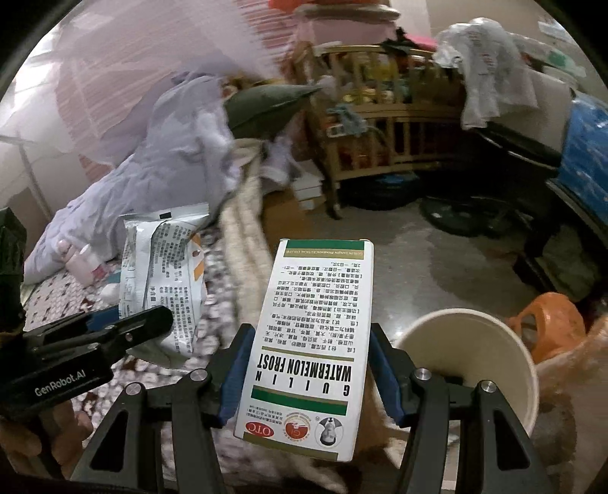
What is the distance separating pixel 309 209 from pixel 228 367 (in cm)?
115.5

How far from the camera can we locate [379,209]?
1.12 meters

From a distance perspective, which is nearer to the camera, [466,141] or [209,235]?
[209,235]

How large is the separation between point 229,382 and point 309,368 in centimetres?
3.1

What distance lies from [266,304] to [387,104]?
3.407 ft

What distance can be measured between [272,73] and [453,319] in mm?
610

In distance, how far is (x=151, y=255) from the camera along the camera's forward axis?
0.14m

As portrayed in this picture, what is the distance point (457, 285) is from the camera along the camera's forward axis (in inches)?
29.07

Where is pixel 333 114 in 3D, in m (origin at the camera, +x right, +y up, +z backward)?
(0.112, 0.618, -0.781)

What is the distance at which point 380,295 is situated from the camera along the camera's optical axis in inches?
31.06

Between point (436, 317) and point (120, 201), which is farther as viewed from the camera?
point (120, 201)

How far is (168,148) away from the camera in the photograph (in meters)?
0.32

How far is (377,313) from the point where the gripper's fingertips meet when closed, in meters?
0.67

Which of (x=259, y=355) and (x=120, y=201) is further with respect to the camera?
(x=120, y=201)

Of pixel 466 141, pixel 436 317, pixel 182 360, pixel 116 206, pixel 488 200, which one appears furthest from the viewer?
pixel 488 200

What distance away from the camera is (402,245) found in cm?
93.2

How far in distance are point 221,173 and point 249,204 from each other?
0.07m

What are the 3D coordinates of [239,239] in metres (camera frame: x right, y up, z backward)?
(-0.092, 0.041, -0.318)

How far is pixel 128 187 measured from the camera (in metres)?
0.39

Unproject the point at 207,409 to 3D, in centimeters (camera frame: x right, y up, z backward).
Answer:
(-3.2, -4.5, -6.2)

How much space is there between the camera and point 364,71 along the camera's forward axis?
66.5 cm

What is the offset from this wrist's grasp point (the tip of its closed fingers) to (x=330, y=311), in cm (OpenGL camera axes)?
(0.9, 1.9, 3.2)

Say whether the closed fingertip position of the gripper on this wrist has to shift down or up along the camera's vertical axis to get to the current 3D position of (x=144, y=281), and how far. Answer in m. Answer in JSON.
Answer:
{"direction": "up", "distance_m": 0.028}

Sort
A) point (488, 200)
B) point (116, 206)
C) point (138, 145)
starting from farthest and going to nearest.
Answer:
point (488, 200), point (138, 145), point (116, 206)

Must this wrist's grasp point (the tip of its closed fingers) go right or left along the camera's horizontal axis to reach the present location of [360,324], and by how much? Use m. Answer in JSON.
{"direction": "right", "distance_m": 0.021}

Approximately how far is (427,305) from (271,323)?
76.0 cm

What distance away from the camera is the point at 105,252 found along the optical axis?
18.96 inches
